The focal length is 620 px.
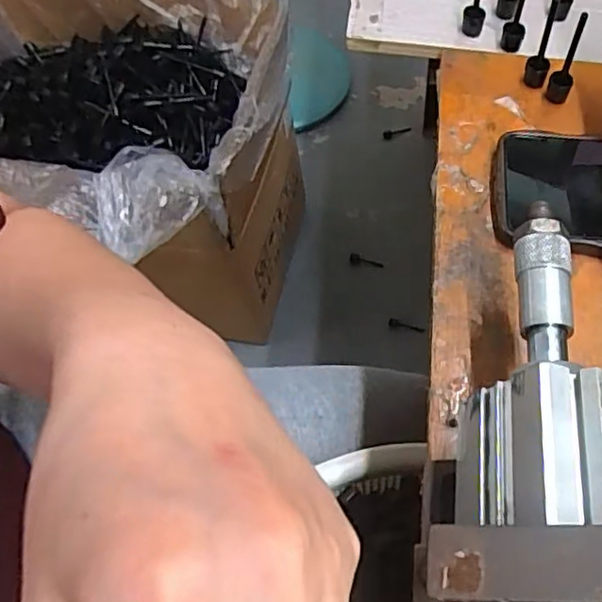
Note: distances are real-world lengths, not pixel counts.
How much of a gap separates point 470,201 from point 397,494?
0.231 m

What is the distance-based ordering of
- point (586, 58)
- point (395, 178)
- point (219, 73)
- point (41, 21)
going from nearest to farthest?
point (586, 58) → point (219, 73) → point (41, 21) → point (395, 178)

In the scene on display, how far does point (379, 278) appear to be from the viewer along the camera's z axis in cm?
112.3

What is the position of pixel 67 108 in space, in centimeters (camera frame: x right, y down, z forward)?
(-28.8, -25.6, 89.6)

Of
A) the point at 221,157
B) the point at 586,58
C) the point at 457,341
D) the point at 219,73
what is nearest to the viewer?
the point at 457,341

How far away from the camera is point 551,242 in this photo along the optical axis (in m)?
0.237

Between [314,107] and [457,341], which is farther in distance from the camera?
[314,107]

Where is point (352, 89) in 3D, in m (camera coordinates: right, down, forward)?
(0.122, -0.464, 1.334)

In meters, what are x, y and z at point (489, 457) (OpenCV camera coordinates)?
(0.068, 0.055, 0.213)

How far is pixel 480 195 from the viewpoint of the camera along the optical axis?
1.116 ft

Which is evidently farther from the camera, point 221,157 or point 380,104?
point 380,104

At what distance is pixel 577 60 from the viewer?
1.235 ft

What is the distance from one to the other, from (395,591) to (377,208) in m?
0.872

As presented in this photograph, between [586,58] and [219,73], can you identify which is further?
[219,73]

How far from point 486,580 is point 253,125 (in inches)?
24.73

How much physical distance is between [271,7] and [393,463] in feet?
2.104

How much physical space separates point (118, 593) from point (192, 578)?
12mm

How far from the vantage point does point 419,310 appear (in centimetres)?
107.6

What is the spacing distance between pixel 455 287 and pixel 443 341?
3.1 centimetres

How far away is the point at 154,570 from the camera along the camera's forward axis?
11.8 cm

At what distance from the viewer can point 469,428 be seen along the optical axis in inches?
8.77

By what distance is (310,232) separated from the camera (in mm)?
1201

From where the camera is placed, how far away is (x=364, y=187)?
4.003 ft
